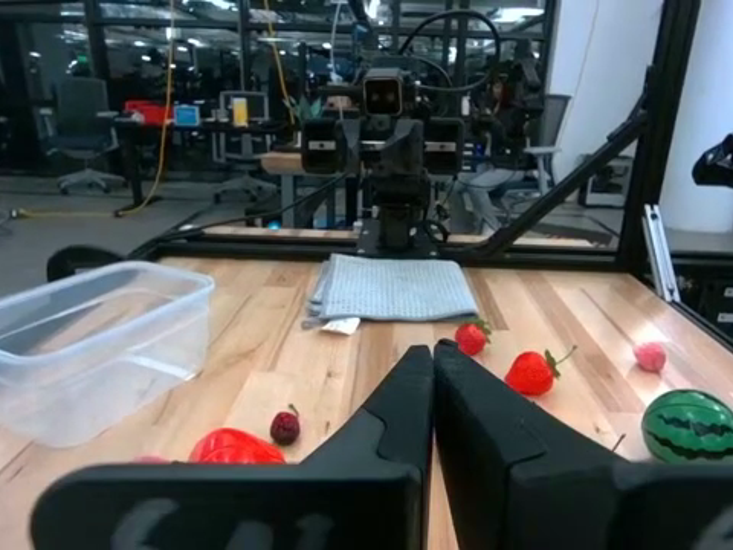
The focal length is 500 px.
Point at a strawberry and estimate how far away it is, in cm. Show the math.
Position in the image: (533, 373)
Edges: (521, 354), (558, 376)
Size in pixels = sqrt((558 - 521)^2 + (376 - 354)^2) = 43 px
True size ≈ 3.6 cm
Distance = focal length * true size / size in pixels = 500 * 3.6 / 43 = 41.9 cm
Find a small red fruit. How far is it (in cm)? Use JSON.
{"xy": [284, 427], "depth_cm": 37.2}
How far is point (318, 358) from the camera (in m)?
0.50
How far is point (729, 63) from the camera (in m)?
3.93
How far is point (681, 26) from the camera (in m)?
0.67
